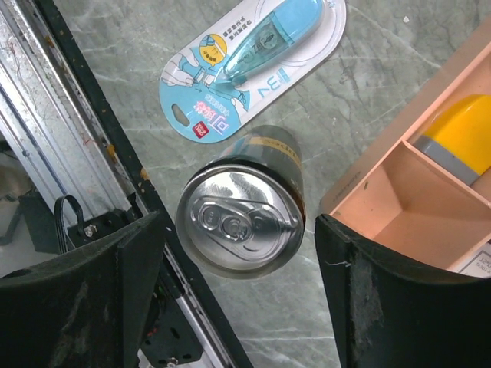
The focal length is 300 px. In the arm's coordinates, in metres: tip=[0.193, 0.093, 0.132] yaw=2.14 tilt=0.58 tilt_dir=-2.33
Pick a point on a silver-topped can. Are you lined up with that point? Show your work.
Silver-topped can: pixel (241, 216)
Spot straight below the gripper: (245, 215)
Error right in the picture ≈ 0.002 m
Error up in the picture ≈ 0.011 m
Picture right, in the arm's axes = (cos(yaw), sin(yaw)) = (cos(2.14), sin(2.14)) = (-0.539, 0.842)
Picture up, in the arm's axes = (-sin(yaw), cos(yaw)) = (-0.842, -0.539)
Move = error right * picture right + error up * picture up = 0.002 * (-0.539, 0.842) + 0.011 * (-0.842, -0.539) = (-0.010, -0.004) m
Target = tip + move = (0.193, 0.093) + (-0.010, -0.004) = (0.183, 0.089) m
Distance to move = sqrt((-0.010)^2 + (-0.004)^2) = 0.011 m
Lined up (within 0.02 m)? 0.011 < 0.02, so yes
